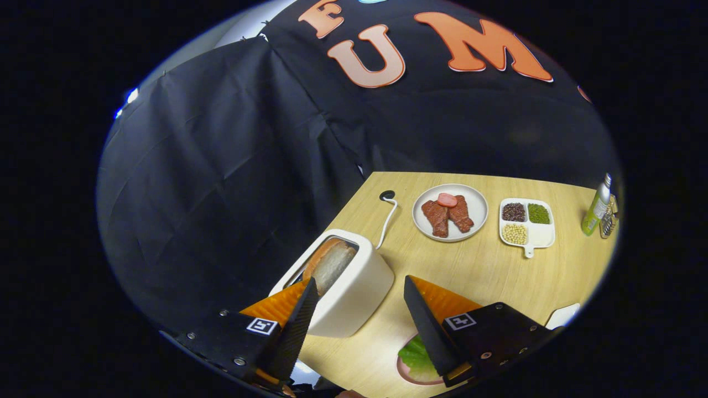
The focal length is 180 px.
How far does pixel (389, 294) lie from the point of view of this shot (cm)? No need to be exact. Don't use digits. thirty-four centimetres
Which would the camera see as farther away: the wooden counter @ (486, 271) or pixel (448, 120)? pixel (448, 120)
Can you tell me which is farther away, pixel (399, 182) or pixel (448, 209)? pixel (399, 182)
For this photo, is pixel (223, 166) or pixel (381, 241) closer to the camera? pixel (381, 241)
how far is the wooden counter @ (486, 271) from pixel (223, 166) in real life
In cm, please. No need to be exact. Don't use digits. ninety-four centimetres
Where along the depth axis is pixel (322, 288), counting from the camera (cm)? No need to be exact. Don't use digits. twenty-three centimetres
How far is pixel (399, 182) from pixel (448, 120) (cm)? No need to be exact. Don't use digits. thirty-three centimetres
